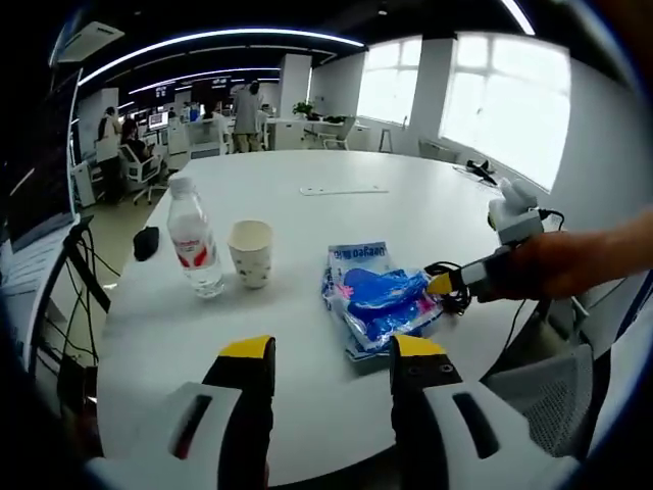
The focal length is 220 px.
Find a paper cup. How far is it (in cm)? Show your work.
Pixel: (250, 239)
Opposite edges: (248, 287), (250, 220)
Apparent size = sqrt((250 - 248)^2 + (287 - 220)^2) = 67 px
Physical size: about 9.6 cm
Depth = focal length * physical size / apparent size = 220 * 9.6 / 67 = 31.5 cm
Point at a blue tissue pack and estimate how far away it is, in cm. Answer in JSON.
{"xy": [380, 300], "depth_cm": 26.3}
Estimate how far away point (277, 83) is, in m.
5.15
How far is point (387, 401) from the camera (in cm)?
18.5
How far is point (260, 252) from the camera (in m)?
0.26
